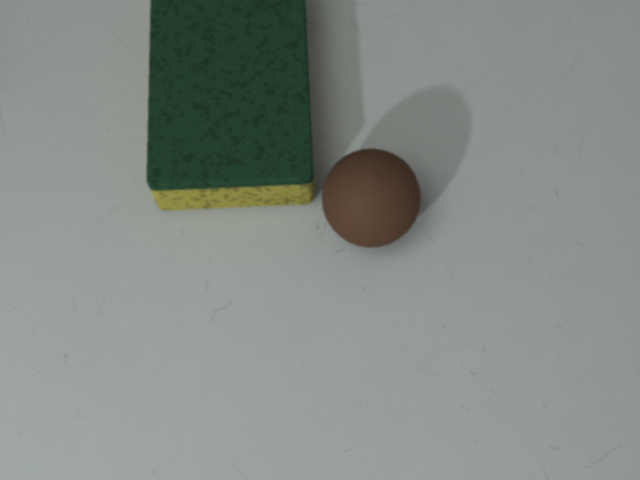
> The ball at (371,198) from the spot at pixel (60,129), distance, in centimeters? Use a full sentence.
The Euclidean distance from the ball at (371,198) to the spot at pixel (60,129) measures 14.7 cm.
> how much behind the ball at (371,198) is the spot at pixel (60,129)
[centimeters] Use a full sentence.
How much farther the spot at pixel (60,129) is than the ball at (371,198) from the camera: 5.4 cm.
> Need depth of the spot at pixel (156,113) from the camera. [centimeters] Use a full sentence.
The distance between the lens and the spot at pixel (156,113) is 37.8 cm.
> How far into the scene is the spot at pixel (368,189), counting from the camera, in centimeters? Use a full sentence.
From where the picture was taken, the spot at pixel (368,189) is about 35.3 cm away.
> how far the spot at pixel (150,94) from the spot at pixel (76,295)
[centimeters] Use a full sentence.
The spot at pixel (150,94) and the spot at pixel (76,295) are 8.8 cm apart.
> Please tell me the depth of the spot at pixel (223,33) as seen from the camera. [centimeters] Use a full sentence.
Seen from the camera, the spot at pixel (223,33) lies at a depth of 39.1 cm.
> I'd like to know the distance between the spot at pixel (223,33) and the spot at pixel (156,113). [centimeters] Use a full sentence.
Going straight from the spot at pixel (223,33) to the spot at pixel (156,113) covers 4.6 cm.
